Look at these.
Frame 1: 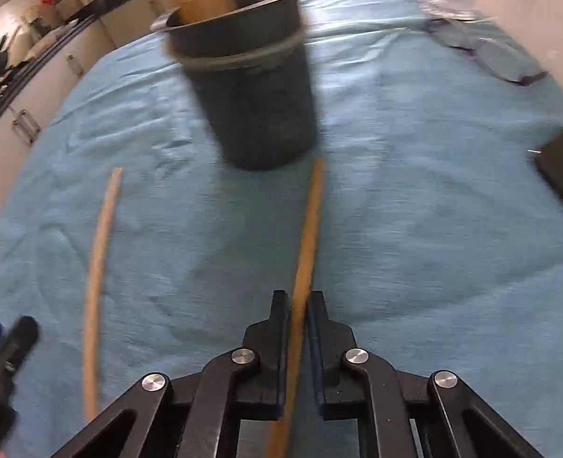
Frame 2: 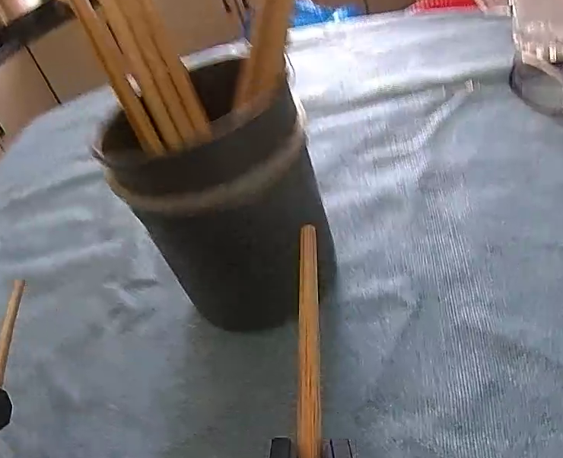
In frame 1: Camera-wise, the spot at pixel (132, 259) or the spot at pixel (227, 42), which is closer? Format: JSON {"answer": "spot at pixel (227, 42)"}
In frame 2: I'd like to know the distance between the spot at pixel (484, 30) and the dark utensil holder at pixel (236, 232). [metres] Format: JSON {"answer_m": 0.377}
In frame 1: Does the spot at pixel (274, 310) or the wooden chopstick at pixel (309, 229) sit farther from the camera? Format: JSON {"answer": "wooden chopstick at pixel (309, 229)"}
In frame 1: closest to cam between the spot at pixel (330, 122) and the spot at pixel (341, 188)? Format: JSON {"answer": "spot at pixel (341, 188)"}
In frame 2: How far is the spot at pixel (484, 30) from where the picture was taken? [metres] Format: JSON {"answer_m": 0.404}
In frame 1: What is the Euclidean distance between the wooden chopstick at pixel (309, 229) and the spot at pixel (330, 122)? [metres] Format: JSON {"answer_m": 0.083}
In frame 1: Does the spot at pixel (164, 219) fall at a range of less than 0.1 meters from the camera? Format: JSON {"answer": false}
